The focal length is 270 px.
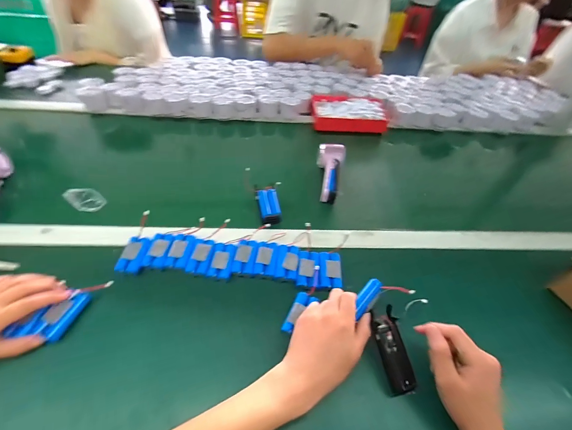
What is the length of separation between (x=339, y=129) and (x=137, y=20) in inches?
31.90

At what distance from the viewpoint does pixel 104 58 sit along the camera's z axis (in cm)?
102.5

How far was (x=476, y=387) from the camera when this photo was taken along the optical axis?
0.985 ft

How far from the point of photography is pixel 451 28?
4.068 ft

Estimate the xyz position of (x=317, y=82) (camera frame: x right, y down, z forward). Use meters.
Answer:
(0.102, -0.431, 0.870)

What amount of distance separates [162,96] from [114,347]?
64.2cm

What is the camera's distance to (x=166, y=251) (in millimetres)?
448

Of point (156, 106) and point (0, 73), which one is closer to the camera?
point (156, 106)

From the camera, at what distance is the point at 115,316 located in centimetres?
41.1

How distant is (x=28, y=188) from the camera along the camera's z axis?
1.015 metres

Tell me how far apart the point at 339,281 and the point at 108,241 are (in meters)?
0.460

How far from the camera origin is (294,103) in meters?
0.768

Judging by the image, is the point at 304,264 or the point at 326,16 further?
the point at 326,16

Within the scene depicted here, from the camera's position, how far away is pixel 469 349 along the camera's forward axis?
0.317 metres

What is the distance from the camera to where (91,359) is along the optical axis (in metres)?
0.376

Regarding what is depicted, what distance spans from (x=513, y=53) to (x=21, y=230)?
78.05 inches

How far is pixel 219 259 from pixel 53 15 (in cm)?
122.4

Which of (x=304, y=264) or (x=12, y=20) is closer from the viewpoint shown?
(x=304, y=264)

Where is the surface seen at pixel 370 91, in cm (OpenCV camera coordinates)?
(27.9, -40.6, 88.2)

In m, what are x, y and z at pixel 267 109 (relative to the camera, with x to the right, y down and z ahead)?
(-0.053, -0.307, 0.779)

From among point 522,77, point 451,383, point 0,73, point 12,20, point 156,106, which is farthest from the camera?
point 522,77

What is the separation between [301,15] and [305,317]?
1.331m

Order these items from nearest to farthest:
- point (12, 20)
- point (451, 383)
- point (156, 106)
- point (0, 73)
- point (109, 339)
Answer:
point (451, 383) → point (109, 339) → point (156, 106) → point (0, 73) → point (12, 20)
